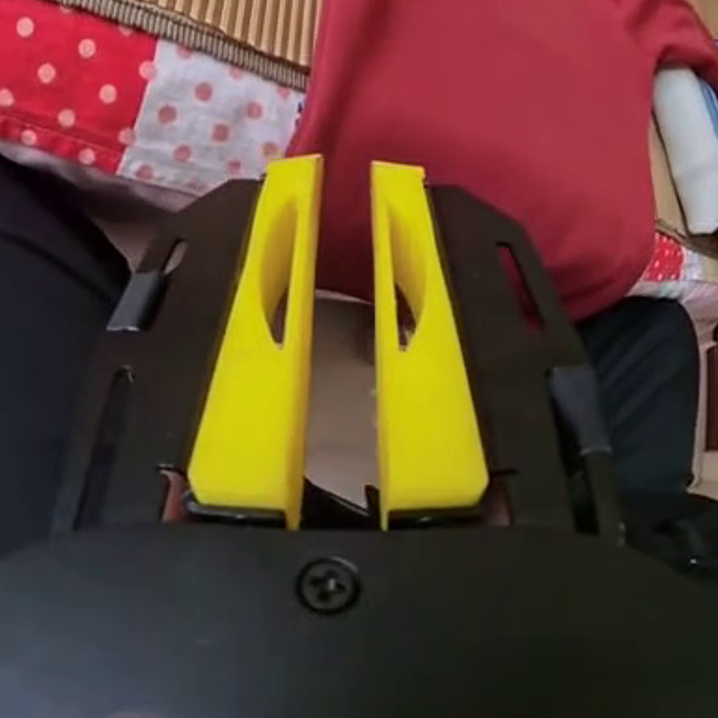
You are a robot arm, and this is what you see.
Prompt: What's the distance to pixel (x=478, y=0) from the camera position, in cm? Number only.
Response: 33.4

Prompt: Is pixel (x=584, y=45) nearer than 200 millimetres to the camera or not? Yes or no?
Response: No.

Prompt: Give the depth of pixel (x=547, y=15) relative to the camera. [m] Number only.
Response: 0.394

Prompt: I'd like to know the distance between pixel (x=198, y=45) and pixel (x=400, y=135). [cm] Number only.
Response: 13.7

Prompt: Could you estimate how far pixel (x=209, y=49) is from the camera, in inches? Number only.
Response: 8.5

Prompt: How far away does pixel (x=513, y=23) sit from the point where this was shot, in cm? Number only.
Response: 36.3

